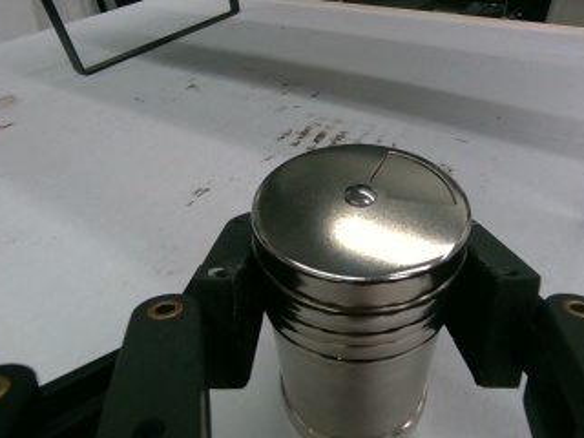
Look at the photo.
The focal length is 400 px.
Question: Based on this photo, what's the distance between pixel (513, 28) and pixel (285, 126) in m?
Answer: 0.262 m

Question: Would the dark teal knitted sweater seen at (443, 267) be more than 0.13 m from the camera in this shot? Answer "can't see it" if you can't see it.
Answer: can't see it

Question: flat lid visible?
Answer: Yes

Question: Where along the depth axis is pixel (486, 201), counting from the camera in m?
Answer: 0.185 m

